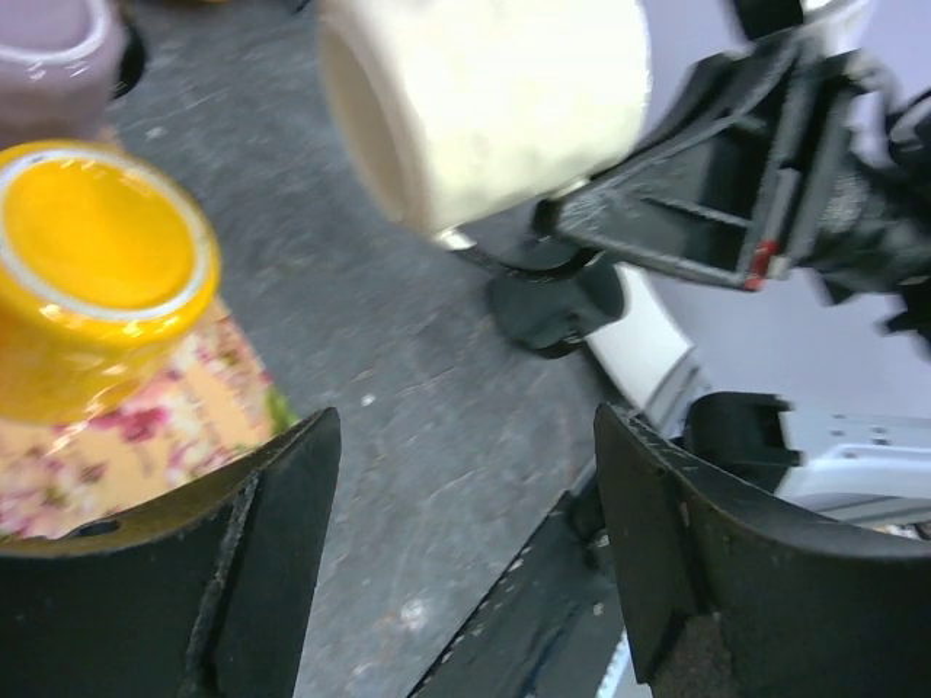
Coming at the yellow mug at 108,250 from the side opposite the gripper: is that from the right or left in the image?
left
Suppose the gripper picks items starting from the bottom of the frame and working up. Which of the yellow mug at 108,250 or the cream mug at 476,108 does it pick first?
the yellow mug
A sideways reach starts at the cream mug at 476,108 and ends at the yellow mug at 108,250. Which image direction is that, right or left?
left
